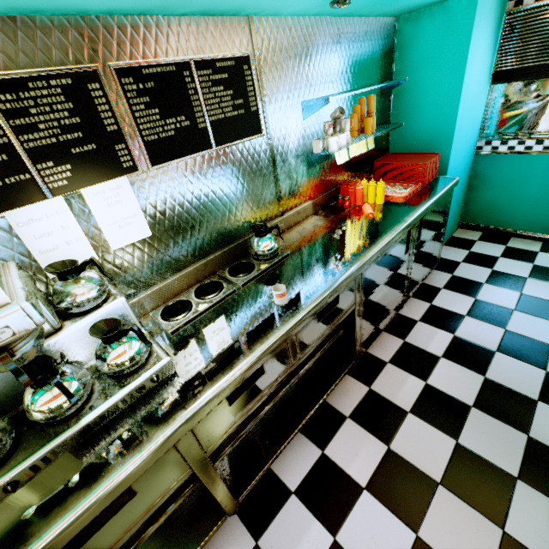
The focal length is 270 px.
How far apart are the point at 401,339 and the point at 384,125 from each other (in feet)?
7.50

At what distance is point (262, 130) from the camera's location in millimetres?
2057

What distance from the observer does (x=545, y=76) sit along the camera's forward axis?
115 inches

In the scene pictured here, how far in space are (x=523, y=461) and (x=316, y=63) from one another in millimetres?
3239

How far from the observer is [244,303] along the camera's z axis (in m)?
1.76

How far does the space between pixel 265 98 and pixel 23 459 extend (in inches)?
92.6

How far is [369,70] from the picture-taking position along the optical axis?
2750 mm

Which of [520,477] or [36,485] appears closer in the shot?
[36,485]

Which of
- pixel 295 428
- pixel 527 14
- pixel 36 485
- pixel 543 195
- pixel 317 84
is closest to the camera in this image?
pixel 36 485

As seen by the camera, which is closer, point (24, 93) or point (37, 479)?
point (37, 479)

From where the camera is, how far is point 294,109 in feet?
7.30

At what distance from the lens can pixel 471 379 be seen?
229 centimetres

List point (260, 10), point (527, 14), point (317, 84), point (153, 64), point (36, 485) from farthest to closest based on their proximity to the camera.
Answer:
point (527, 14) → point (317, 84) → point (260, 10) → point (153, 64) → point (36, 485)

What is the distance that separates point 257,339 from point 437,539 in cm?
154

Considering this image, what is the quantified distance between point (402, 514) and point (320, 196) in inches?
98.3

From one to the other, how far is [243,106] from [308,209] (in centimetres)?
108

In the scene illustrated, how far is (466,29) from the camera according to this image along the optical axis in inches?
98.3

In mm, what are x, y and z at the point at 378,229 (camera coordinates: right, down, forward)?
(868, -375, 2285)

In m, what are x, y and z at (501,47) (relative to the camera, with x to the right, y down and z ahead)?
(2.51, -2.51, 3.04)

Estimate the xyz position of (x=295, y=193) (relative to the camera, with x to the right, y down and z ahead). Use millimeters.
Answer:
(194, -747, 2529)

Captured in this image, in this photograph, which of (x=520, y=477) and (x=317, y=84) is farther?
(x=317, y=84)

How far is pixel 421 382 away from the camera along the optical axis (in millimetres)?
2338

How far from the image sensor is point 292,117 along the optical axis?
2.24 metres
